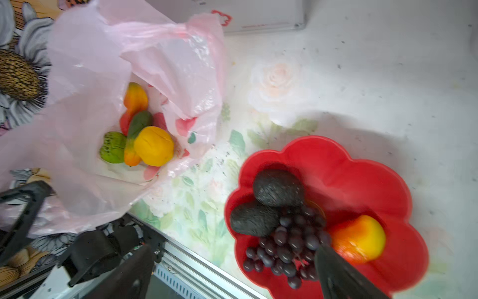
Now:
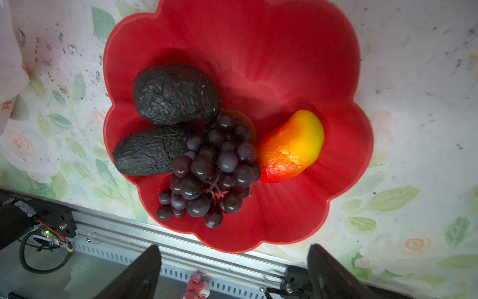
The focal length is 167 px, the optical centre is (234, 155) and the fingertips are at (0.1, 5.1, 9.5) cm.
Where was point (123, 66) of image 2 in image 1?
[251, 168]
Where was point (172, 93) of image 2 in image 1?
[280, 191]
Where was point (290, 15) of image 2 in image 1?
[362, 166]
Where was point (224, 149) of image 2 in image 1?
[308, 232]
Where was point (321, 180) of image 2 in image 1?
[384, 273]
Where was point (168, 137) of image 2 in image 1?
[268, 213]
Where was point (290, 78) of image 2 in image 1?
[358, 192]
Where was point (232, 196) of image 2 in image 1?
[312, 268]
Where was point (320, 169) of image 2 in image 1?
[383, 264]
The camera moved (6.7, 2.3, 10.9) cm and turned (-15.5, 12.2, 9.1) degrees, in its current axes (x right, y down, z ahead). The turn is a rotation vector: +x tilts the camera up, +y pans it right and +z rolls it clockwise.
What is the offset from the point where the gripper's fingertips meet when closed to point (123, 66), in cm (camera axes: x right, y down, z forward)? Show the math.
Same point in image 1: (251, 168)
Lens distortion: small
Corrected for the turn = (251, 168) rotated by (15.5, -12.2, -9.1) degrees = (213, 122)
Disparity in x = 213 - 123 = 90 px
Pixels from centre = 213 - 234 = -21 px
Depth = (focal length × move right - pixels from centre × move ahead) / disparity = (167 × 6.7 - (-21) × 10.9) / 90 = (1118.9 - (-228.9)) / 90 = 1347.8 / 90 = 15.0 cm
Right of the camera ≈ -10.0 cm
Down from the camera ≈ -7.5 cm
From the fingertips = (right, down, depth) - fingertips = (-10.0, -7.5, 15.0) - (0.1, 5.1, 9.5) = (-10.1, -12.6, 5.5) cm
Between the fingers? no
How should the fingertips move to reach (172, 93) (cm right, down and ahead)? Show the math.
Same point in image 1: (280, 191)
Lens distortion: small
Corrected for the turn = (280, 191) rotated by (15.5, -12.2, -9.1) degrees = (244, 140)
Disparity in x = 244 - 172 = 72 px
Pixels from centre = 244 - 234 = 10 px
Depth = (focal length × move right - pixels from centre × move ahead) / disparity = (167 × 6.7 - 10 × 10.9) / 72 = (1118.9 - 109) / 72 = 1009.9 / 72 = 14.0 cm
Right of the camera ≈ -5.3 cm
Down from the camera ≈ -4.8 cm
From the fingertips = (right, down, depth) - fingertips = (-5.3, -4.8, 14.0) - (0.1, 5.1, 9.5) = (-5.4, -9.9, 4.5) cm
Between the fingers? no
